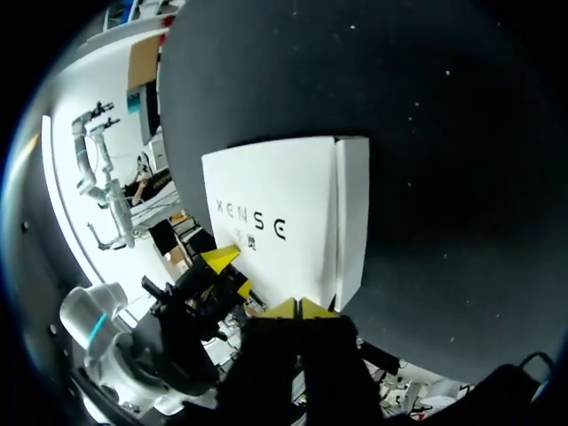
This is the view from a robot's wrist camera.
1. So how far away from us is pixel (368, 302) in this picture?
17.9 cm
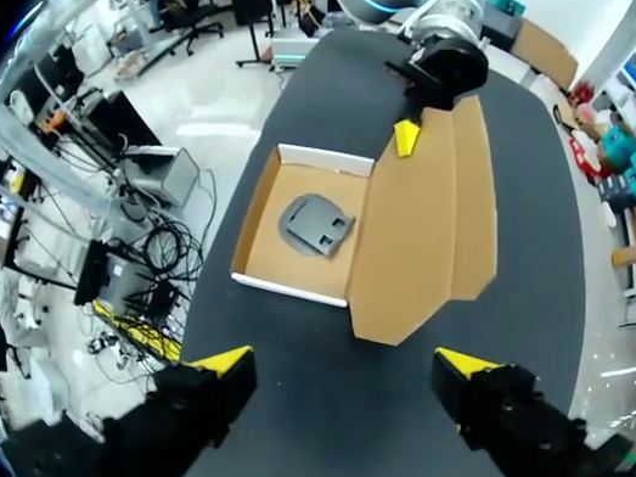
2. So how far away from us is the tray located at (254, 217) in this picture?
33.8 cm
